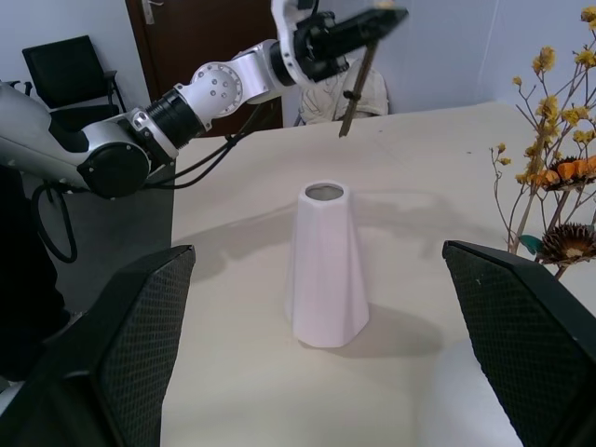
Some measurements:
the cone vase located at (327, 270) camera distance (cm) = 30.5
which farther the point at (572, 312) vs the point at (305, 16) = point at (305, 16)
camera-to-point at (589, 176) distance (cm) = 19.1
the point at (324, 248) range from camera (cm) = 29.6
